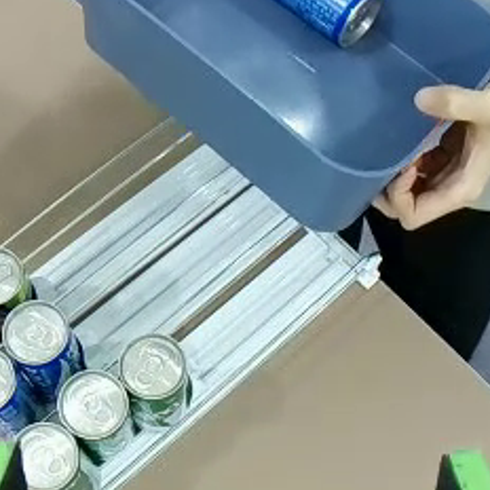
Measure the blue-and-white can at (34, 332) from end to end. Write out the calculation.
Real size ≈ 6.7 cm
Edges: (19, 305), (62, 380)
Size in pixels = √((62 − 19)² + (380 − 305)²) = 86 px
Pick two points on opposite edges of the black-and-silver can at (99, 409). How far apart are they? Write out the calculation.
Real size ≈ 4.7 cm
Edges: (74, 431), (123, 390)
Size in pixels = √((123 − 74)² + (431 − 390)²) = 64 px
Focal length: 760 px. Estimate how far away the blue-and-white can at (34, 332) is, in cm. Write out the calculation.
Distance from the camera = focal length × real size / size in pixels = 760 × 6.7 / 86 = 59.2 cm
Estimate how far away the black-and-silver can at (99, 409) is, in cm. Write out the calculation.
Distance from the camera = focal length × real size / size in pixels = 760 × 4.7 / 64 = 55.8 cm
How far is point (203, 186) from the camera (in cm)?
77.5
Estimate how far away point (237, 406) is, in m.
0.691
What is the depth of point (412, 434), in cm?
68.4
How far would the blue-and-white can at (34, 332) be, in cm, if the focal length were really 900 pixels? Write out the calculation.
Distance from the camera = focal length × real size / size in pixels = 900 × 6.7 / 86 = 70.1 cm
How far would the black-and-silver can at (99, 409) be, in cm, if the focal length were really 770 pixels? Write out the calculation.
Distance from the camera = focal length × real size / size in pixels = 770 × 4.7 / 64 = 56.5 cm
